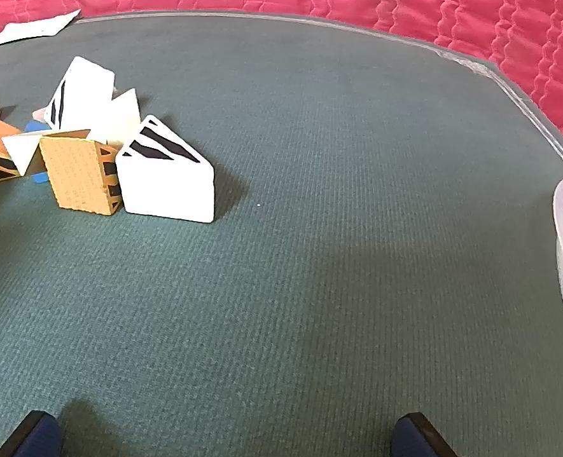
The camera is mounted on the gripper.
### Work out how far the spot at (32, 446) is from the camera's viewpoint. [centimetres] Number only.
7.2

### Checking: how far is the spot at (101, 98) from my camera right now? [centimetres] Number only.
20.0

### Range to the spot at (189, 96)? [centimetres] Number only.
27.0

